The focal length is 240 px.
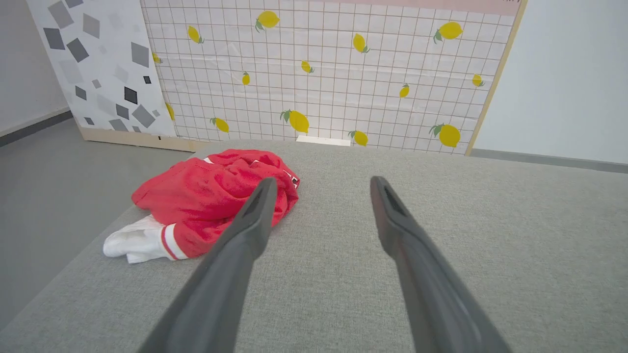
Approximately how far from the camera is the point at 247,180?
25.2 cm

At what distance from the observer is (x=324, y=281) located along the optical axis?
0.216m

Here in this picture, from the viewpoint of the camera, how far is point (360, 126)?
945 millimetres

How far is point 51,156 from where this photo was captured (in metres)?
1.117

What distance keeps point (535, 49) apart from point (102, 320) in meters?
1.364

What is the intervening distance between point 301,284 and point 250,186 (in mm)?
108

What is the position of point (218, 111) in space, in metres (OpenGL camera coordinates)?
(-0.400, 0.239, -1.000)

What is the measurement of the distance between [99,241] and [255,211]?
299mm

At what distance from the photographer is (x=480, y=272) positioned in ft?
0.731

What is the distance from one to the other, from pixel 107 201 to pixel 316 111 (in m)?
0.859

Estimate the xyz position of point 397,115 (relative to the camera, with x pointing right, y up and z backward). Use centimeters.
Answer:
(31.8, 19.9, -90.3)

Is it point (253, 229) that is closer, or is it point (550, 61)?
point (253, 229)

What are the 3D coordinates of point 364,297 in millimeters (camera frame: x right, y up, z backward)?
(45, -113, -204)

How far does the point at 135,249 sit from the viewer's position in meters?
0.232

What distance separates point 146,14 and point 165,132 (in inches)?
18.92

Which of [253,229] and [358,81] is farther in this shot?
[358,81]

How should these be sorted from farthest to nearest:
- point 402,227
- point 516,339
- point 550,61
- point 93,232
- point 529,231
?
point 550,61 > point 93,232 > point 529,231 > point 516,339 > point 402,227

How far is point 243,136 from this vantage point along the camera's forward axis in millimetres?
1051

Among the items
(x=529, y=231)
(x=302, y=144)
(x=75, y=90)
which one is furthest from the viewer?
(x=75, y=90)

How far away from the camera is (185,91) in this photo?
97.2 centimetres

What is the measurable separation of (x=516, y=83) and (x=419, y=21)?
0.549 meters

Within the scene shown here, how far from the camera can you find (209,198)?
24.3cm
